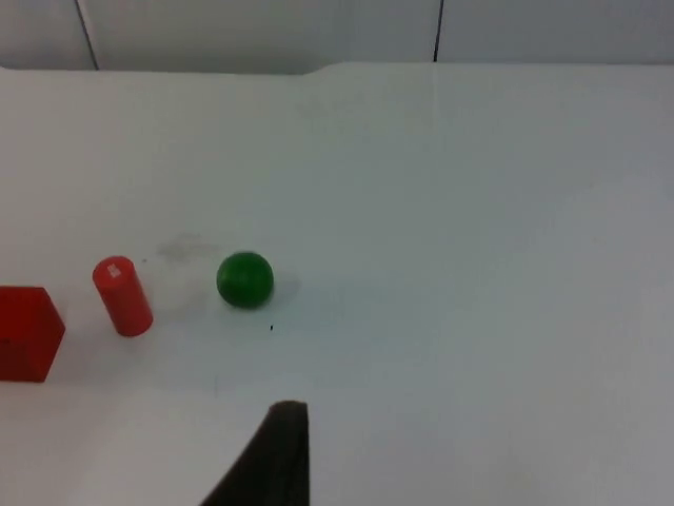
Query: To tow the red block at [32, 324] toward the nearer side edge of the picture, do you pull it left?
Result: yes
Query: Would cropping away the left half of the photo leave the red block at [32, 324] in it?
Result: no
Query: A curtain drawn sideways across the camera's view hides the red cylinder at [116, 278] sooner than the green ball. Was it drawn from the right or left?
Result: left
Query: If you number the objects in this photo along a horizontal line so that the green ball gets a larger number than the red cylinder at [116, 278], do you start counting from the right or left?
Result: left
